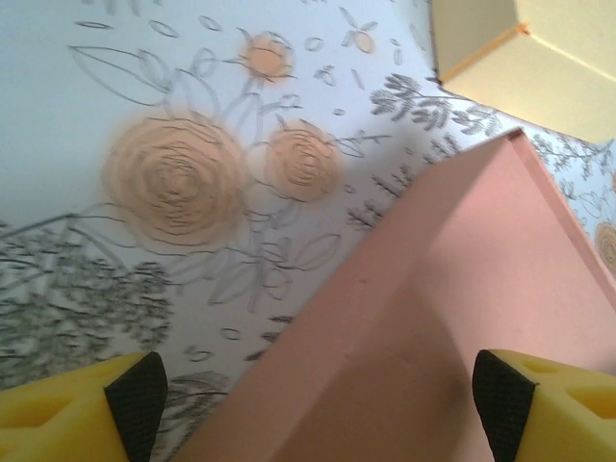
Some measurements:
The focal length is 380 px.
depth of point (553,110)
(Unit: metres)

0.196 m

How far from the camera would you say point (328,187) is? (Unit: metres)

0.134 m

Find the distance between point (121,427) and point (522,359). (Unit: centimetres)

8.6 cm

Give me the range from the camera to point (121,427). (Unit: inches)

3.0 in

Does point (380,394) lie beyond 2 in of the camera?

yes

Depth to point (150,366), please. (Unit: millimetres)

87 mm

